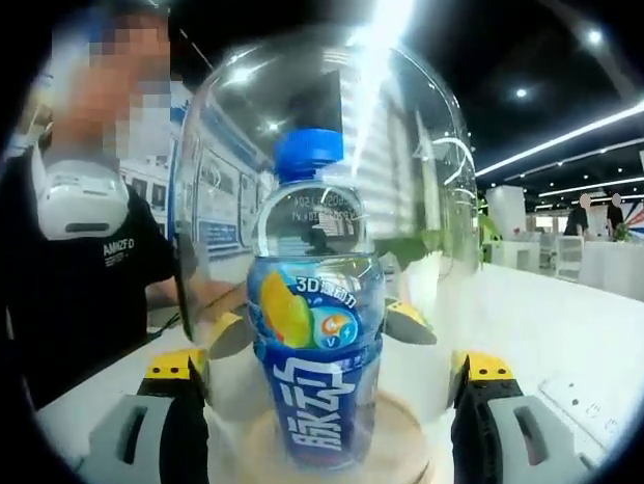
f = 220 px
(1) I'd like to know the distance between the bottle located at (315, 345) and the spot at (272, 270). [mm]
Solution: 34
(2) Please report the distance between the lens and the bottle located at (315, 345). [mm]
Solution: 76
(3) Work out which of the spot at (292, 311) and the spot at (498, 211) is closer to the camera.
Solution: spot at (292, 311)
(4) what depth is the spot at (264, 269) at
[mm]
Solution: 87
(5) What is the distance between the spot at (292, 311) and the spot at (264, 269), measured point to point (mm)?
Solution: 21
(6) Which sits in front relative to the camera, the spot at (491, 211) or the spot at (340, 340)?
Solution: spot at (340, 340)
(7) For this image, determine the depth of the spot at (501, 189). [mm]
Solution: 4208
